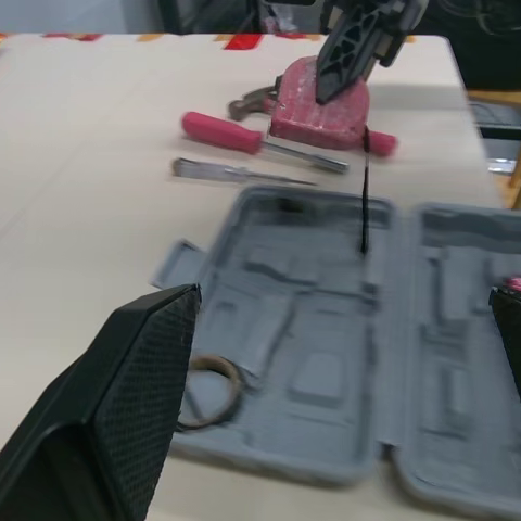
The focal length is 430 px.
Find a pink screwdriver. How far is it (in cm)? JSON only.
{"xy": [207, 129], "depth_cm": 39.6}
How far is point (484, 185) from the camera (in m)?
0.353
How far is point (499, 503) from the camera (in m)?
0.173
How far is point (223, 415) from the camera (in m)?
0.204
